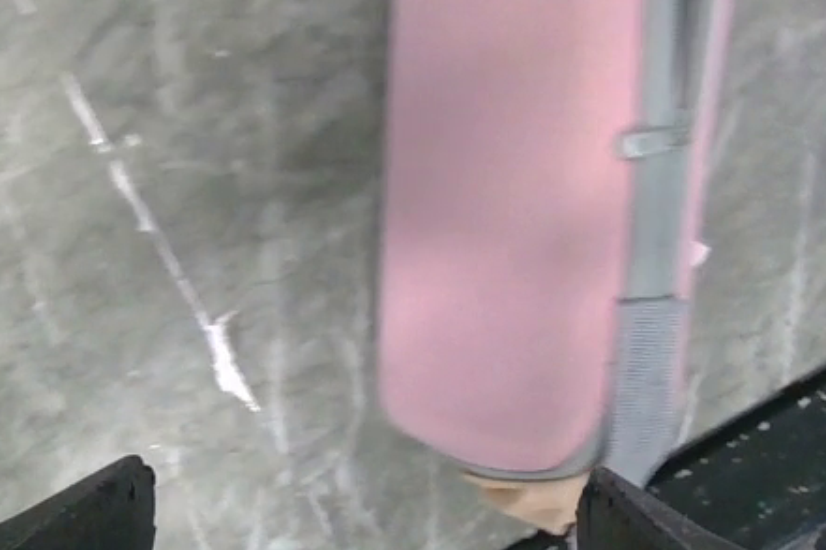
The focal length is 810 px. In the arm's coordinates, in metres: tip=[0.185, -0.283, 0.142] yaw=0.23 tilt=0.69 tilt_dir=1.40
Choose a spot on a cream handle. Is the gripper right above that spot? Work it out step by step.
Cream handle: pixel (532, 498)
Going straight down, the gripper lands at: (263, 339)
Gap right in the image ≈ 0.067 m
Gap up in the image ≈ -0.037 m
Image right, in the arm's axes = (cos(yaw), sin(yaw)) = (cos(0.23), sin(0.23)) = (0.974, 0.228)
Image up, in the arm's axes = (-sin(yaw), cos(yaw)) = (-0.228, 0.974)
Move = gap right × image right + gap up × image up = 0.067 × (0.974, 0.228) + (-0.037) × (-0.228, 0.974) = (0.074, -0.021) m
Target = tip + move = (0.185, -0.283) + (0.074, -0.021) = (0.259, -0.304) m
Length of the move = √(0.074² + (-0.021)²) = 0.077 m
Lined up (within 0.02 m)? 0.077 ≥ 0.02, so no
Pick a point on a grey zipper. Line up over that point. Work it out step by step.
Grey zipper: pixel (654, 210)
Going straight down, the gripper lands at: (263, 339)
Gap right in the image ≈ 0.088 m
Gap up in the image ≈ 0.046 m
Image right, in the arm's axes = (cos(yaw), sin(yaw)) = (cos(0.23), sin(0.23)) = (0.974, 0.228)
Image up, in the arm's axes = (-sin(yaw), cos(yaw)) = (-0.228, 0.974)
Move = gap right × image right + gap up × image up = 0.088 × (0.974, 0.228) + 0.046 × (-0.228, 0.974) = (0.075, 0.065) m
Target = tip + move = (0.185, -0.283) + (0.075, 0.065) = (0.260, -0.218) m
Length of the move = √(0.075² + 0.065²) = 0.099 m
Lined up before the move (within 0.02 m)? 0.099 ≥ 0.02, so no
